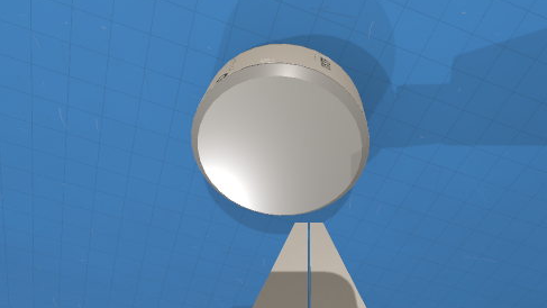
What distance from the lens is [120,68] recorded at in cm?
20.6

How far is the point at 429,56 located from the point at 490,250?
0.490ft

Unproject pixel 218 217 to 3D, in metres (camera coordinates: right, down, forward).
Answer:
(-0.035, 0.041, 0.257)

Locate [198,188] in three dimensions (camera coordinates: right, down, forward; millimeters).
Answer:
(-46, 21, 245)

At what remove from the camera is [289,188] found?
19.5 cm

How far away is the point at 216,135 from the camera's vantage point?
18.2cm

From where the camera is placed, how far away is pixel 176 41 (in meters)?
0.20

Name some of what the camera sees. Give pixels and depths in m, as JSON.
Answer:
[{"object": "can", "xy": [281, 130], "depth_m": 0.178}]

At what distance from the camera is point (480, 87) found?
19.4 cm

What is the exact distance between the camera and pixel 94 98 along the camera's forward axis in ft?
0.71

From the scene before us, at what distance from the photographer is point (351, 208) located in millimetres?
245

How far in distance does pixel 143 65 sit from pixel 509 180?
0.710ft

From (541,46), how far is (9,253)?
13.95 inches

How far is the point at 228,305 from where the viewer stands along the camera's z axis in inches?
12.04

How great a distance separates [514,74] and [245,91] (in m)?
0.14
